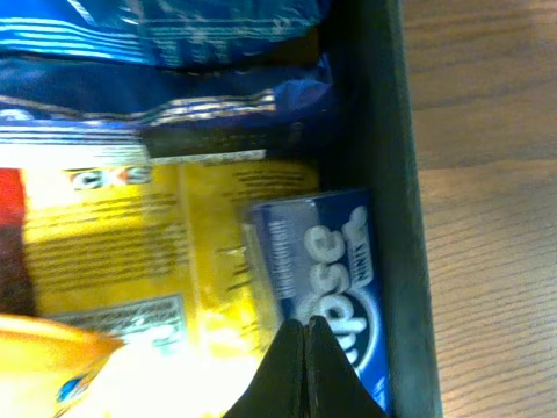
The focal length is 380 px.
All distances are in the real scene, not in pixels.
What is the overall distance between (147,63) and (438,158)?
0.13 metres

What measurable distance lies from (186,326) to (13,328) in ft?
0.13

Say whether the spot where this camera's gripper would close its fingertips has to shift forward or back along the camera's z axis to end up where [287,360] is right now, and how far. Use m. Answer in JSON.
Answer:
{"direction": "back", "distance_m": 0.023}

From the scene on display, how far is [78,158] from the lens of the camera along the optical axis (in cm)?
9.7

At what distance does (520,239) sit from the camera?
0.18 meters

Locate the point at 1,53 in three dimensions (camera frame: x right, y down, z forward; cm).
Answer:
(-7.7, -4.3, 10.9)

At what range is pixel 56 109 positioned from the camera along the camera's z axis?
9.7 cm

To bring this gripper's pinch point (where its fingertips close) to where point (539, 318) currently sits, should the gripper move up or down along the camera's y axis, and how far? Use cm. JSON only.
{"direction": "down", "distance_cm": 2.1}

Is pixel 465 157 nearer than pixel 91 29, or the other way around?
pixel 91 29

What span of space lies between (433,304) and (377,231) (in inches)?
3.70

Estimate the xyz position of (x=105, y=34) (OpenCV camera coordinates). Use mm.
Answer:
(-48, -48, 107)

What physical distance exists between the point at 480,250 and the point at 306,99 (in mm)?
128

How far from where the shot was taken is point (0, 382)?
92 millimetres

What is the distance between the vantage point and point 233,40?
0.11 meters

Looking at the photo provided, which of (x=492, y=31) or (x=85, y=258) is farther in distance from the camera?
(x=492, y=31)

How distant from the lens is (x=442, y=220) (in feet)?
0.57

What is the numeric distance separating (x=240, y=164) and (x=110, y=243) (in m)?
0.04

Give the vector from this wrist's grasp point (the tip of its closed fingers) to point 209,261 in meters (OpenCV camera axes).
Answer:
(-0.026, -0.019, 0.015)

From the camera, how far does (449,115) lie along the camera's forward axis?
17.1 cm

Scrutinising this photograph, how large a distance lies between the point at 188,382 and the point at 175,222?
46 millimetres

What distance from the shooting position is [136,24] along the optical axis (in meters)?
0.10

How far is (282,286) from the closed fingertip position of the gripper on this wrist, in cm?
1.6

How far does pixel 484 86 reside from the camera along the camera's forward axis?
0.564 feet

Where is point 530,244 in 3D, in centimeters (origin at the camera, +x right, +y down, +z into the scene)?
(12.6, 1.8, 17.9)

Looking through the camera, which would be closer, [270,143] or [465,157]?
[270,143]
